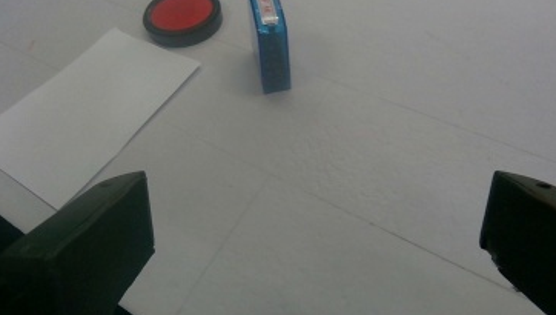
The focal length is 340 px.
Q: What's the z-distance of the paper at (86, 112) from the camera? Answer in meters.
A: It's roughly 0.255 m from the lens.
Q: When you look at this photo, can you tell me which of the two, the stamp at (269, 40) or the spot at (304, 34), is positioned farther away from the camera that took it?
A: The spot at (304, 34), I'd say.
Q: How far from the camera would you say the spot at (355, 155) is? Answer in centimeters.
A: Approximately 21.6 cm.
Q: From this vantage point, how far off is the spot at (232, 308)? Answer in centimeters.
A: Maybe 17.4 cm.
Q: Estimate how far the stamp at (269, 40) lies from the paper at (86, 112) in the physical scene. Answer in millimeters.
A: Just about 151 mm.
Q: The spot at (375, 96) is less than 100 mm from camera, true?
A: No
